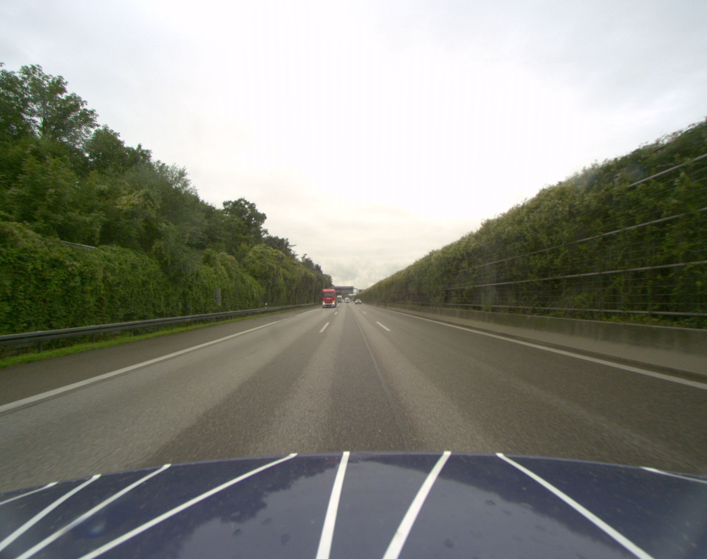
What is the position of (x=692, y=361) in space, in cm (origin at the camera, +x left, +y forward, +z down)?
(-596, 530, 146)

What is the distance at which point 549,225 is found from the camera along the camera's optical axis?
391 inches

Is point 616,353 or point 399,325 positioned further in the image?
point 399,325

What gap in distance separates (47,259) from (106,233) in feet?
22.1

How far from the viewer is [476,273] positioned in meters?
16.4

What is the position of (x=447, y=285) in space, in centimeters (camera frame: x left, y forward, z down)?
(-608, 1946, 44)

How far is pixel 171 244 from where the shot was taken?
1781 centimetres

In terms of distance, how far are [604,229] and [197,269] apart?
22.3 metres

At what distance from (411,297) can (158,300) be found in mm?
23246

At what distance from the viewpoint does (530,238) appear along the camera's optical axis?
34.7 feet

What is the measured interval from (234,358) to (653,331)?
10.3 meters

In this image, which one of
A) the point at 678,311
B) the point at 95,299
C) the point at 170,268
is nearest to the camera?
the point at 678,311

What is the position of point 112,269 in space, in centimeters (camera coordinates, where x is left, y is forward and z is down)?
(1117, 1365, -41)

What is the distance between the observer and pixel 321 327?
58.2 feet

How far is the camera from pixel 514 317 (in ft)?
39.9

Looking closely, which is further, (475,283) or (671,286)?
(475,283)

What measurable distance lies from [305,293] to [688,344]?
69.8m

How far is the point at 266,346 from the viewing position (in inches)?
425

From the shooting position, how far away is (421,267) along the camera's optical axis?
2603cm

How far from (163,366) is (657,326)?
39.0ft

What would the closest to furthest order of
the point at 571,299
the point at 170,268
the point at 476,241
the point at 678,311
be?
the point at 678,311
the point at 571,299
the point at 476,241
the point at 170,268

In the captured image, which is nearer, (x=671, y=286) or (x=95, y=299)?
(x=671, y=286)

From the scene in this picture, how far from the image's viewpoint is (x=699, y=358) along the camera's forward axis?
17.2ft
